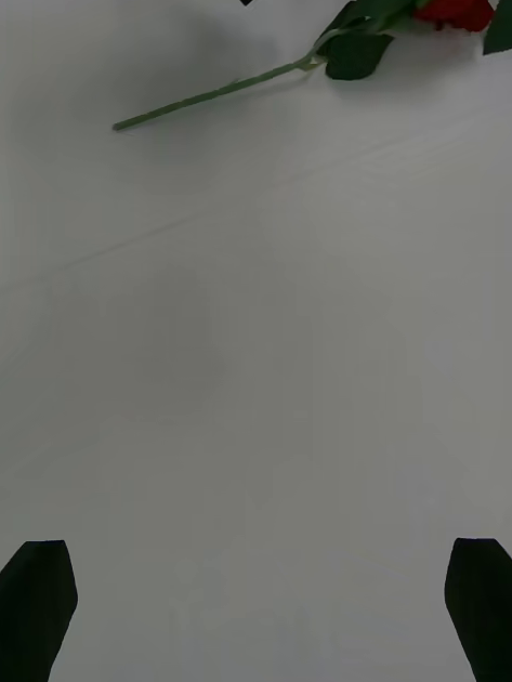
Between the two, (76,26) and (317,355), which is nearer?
(317,355)

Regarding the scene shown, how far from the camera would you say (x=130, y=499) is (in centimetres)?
29.0

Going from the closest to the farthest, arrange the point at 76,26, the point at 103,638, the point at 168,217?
the point at 103,638
the point at 168,217
the point at 76,26

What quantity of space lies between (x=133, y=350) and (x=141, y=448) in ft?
0.235

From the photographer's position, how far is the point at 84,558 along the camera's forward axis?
0.938 ft

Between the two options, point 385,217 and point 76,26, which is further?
point 76,26

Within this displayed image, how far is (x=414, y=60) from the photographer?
330mm

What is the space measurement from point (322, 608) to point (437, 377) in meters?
0.160

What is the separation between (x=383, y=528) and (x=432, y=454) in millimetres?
55

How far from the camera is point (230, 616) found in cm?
26.2

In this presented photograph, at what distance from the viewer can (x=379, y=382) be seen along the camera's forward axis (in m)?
0.279

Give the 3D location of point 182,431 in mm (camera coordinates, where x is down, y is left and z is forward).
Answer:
(63, 51, 294)

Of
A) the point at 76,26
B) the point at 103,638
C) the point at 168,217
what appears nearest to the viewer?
the point at 103,638

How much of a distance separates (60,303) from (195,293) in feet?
0.368

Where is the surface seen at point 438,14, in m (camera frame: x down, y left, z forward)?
(-0.233, -0.131, 0.303)

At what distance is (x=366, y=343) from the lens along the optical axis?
0.286 m

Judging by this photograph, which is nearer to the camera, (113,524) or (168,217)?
(113,524)

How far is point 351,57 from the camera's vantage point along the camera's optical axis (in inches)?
12.73

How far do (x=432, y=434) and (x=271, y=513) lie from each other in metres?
0.114

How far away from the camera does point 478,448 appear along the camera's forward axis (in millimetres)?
260

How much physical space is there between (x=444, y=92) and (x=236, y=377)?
0.865 feet

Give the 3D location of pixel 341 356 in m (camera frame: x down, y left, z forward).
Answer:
(0.011, -0.057, 0.287)

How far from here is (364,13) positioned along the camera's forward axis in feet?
0.961
